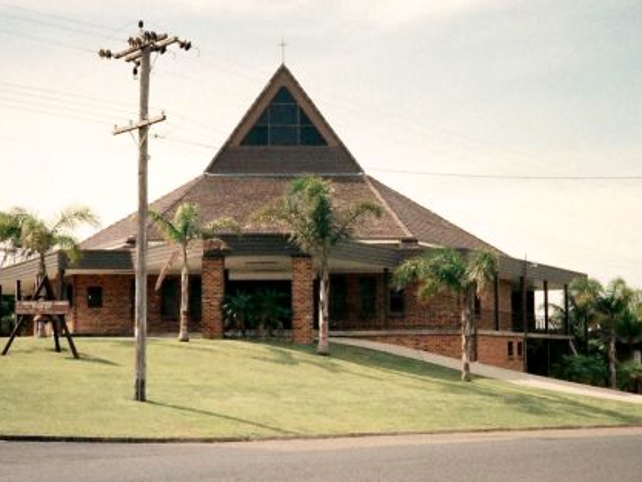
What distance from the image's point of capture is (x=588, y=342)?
52.6 metres

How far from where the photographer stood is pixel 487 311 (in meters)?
45.1

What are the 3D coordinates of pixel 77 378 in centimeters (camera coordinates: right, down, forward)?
(-663, 374, 2677)

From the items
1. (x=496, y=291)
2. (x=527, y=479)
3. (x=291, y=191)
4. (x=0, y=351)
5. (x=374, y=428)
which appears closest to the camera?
(x=527, y=479)

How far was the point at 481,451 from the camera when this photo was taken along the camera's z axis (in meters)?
18.3

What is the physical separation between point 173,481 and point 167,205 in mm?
34828

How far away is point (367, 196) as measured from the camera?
156 ft

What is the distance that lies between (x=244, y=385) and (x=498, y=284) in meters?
20.8

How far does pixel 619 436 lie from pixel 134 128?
1482 cm

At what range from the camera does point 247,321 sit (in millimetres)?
39164

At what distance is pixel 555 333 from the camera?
163 feet

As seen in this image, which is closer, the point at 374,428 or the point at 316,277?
the point at 374,428

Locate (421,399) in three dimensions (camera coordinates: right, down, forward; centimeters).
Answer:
(298, 473, 2860)

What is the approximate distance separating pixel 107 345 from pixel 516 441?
16.9 m

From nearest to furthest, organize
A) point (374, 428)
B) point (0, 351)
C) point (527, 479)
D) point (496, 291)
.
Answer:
point (527, 479), point (374, 428), point (0, 351), point (496, 291)

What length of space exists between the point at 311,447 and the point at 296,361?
13911 millimetres

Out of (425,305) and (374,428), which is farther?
(425,305)

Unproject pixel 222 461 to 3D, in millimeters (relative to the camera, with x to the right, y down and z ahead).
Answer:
(-1628, 3650, 16100)

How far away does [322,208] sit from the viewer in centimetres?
3600

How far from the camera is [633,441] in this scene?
21602mm

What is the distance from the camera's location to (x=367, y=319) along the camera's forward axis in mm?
44016

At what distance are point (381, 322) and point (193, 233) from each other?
10.9 m

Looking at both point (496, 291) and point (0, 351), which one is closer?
point (0, 351)
